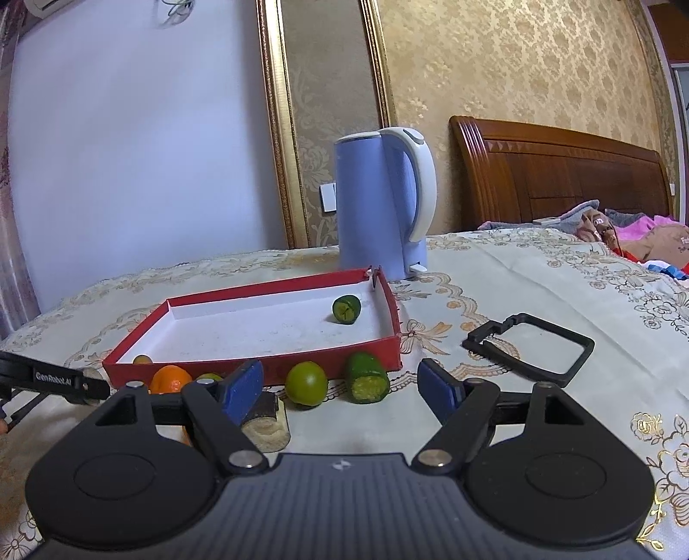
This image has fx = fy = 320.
Q: The green round fruit at pixel (x=307, y=381) is fixed. To meet it, should the patterned cloth at pixel (x=477, y=278) go farther from the camera or closer to the camera? Pick one of those two.
[a] farther [b] closer
A: b
Q: If a person carried the green round fruit at pixel (x=307, y=381) to the blue kettle, would they be moving it farther from the camera or closer to the camera?
[a] farther [b] closer
A: a
Q: hey, in this photo is the bed headboard at pixel (x=522, y=172) on the left or right side of the blue kettle?
[a] right [b] left
A: a
Q: I'm trying to figure out the layout here. Is the green round fruit at pixel (x=307, y=381) on the left or the right of the patterned cloth at pixel (x=477, y=278) in the photo?
[a] left [b] right
A: a
Q: Considering only the vertical axis of the image, is the green round fruit at pixel (x=307, y=381) down or up from the patterned cloth at pixel (x=477, y=278)?
[a] up [b] down
A: b
Q: If the robot picked up the bed headboard at pixel (x=522, y=172) and carried it to the green round fruit at pixel (x=307, y=381), would that object end up farther from the camera or closer to it than where it started?
[a] closer [b] farther
A: a
Q: The blue kettle remains still. In the picture, must the green round fruit at pixel (x=307, y=381) travel down or up to get to it?
[a] down [b] up
A: b
Q: If the bed headboard at pixel (x=522, y=172) were slid to the patterned cloth at pixel (x=477, y=278), which way would it move in the image, down or up?
[a] up [b] down
A: b
